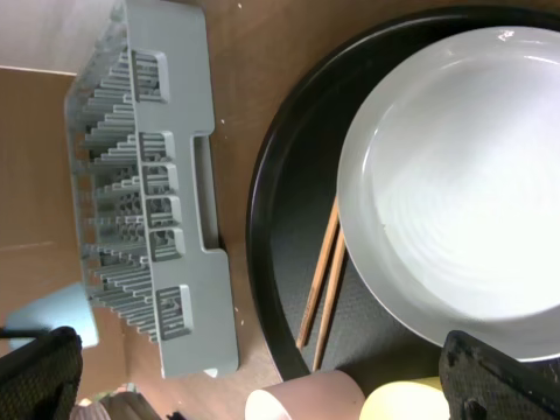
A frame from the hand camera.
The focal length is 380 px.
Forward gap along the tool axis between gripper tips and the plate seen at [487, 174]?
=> Approximately 0.141 m.
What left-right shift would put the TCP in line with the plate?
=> Right by 0.134 m.
